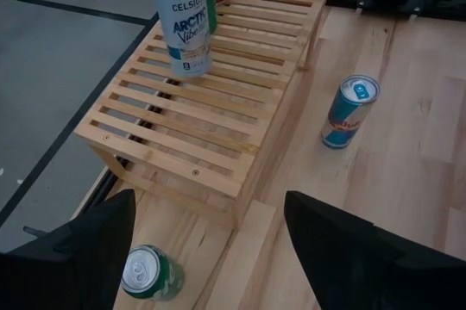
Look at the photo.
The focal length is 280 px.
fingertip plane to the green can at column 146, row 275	6.6 in
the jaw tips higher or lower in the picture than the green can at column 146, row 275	higher
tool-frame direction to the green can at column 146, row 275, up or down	down
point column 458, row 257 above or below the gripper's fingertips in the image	below
